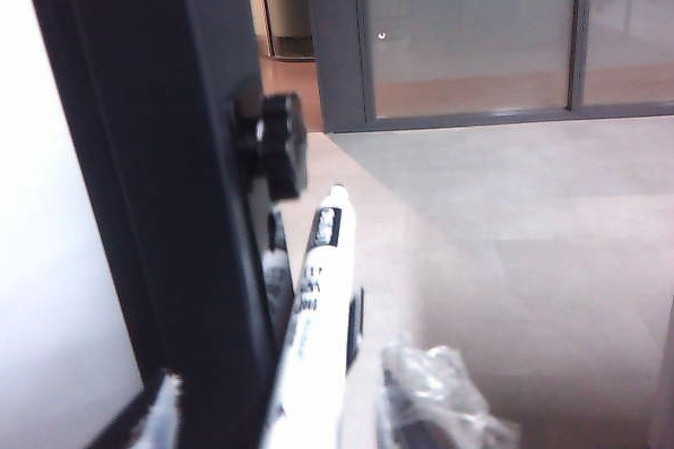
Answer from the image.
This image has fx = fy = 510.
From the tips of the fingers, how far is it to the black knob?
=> 4.6 cm
